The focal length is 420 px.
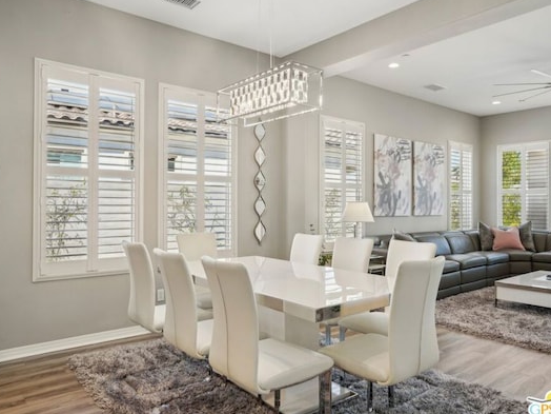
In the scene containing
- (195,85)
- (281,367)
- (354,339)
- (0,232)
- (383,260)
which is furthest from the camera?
(383,260)

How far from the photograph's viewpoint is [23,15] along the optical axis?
356 cm

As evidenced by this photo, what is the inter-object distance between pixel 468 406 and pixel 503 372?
2.54ft

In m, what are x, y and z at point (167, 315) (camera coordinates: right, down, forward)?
(-0.67, 0.68, 2.68)

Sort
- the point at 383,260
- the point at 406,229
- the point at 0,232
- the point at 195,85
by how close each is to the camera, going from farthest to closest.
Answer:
1. the point at 406,229
2. the point at 383,260
3. the point at 195,85
4. the point at 0,232

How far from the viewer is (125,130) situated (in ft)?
13.4

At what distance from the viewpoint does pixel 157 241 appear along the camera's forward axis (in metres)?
4.30

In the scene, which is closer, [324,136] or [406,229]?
[324,136]

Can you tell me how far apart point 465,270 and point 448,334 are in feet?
6.54

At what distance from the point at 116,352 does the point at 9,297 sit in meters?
0.96

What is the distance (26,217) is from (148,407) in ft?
6.48

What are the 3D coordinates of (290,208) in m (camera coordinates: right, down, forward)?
(0.19, 0.01, 5.19)

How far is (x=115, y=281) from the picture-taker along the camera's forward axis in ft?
13.3

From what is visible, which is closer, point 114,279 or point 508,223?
point 114,279

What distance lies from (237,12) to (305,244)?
2.30 m

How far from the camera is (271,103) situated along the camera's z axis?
10.2 feet

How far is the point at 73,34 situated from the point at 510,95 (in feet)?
20.5

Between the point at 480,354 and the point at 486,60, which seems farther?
the point at 486,60

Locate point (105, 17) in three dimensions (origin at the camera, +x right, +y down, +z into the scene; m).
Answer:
(-1.58, -1.76, 3.97)

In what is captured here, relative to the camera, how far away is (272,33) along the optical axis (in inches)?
177

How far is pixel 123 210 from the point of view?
4.05m

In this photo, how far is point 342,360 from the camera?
2.27 m

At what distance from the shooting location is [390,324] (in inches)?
79.9
